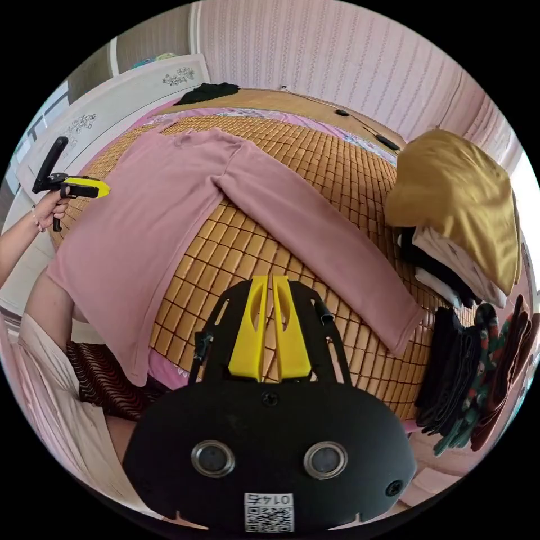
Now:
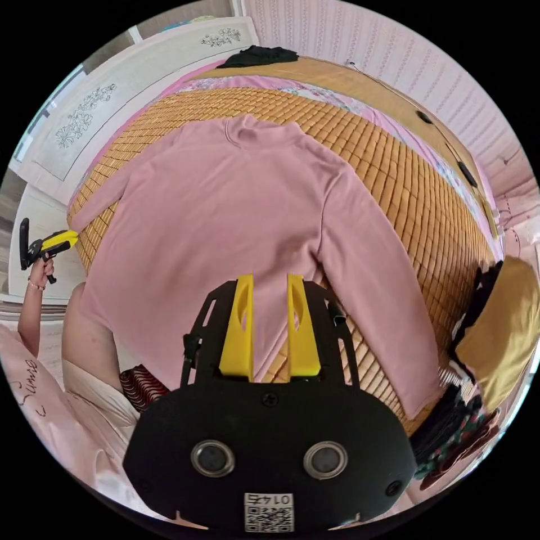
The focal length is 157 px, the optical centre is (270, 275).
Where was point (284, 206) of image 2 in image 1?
[200, 166]
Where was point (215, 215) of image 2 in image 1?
[156, 180]
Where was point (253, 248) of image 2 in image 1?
[176, 189]
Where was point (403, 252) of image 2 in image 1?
[298, 175]
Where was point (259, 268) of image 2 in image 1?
[177, 197]
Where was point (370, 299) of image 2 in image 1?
[268, 203]
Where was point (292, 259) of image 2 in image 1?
[199, 186]
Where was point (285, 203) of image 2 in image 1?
[201, 165]
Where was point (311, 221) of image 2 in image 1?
[216, 169]
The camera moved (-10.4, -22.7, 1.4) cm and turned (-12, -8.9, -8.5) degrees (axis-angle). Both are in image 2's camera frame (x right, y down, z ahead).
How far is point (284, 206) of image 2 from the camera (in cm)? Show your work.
Match in image 1: (200, 166)
Lens distortion: too large to triangulate
Depth ~ 24.9 cm
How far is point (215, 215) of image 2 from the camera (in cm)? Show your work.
Match in image 1: (156, 180)
Lens distortion: too large to triangulate
Depth ~ 25.4 cm
